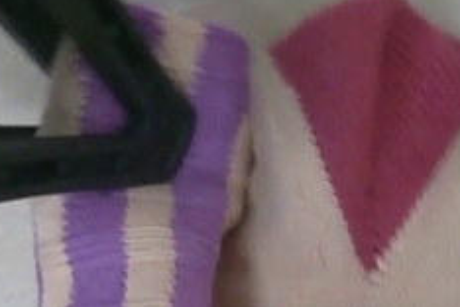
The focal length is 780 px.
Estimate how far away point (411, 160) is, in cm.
14.8
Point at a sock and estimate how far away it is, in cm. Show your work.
Location: (126, 256)
Edge pixels: (33, 233), (217, 265)
Size in pixels = sqrt((217 - 33)**2 + (265 - 233)**2) = 187 px
Actual size ~ 3.7 cm
Distance from the camera = focal length * actual size / size in pixels = 780 * 3.7 / 187 = 15.4 cm
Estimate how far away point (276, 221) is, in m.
0.157
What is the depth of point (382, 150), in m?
0.148
